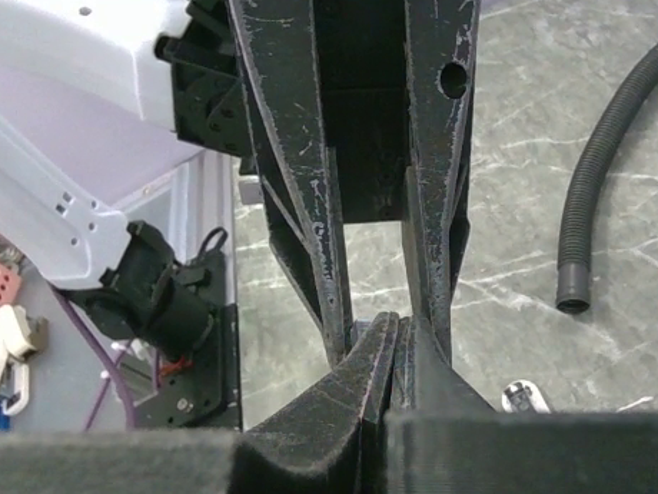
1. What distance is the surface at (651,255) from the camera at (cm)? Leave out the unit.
43.0
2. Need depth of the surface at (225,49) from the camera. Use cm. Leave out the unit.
29.3
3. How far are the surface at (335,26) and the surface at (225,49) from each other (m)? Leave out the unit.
0.142
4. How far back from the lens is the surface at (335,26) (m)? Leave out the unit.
0.164
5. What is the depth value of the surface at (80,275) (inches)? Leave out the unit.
20.2
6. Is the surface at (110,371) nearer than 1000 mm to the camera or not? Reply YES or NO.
YES
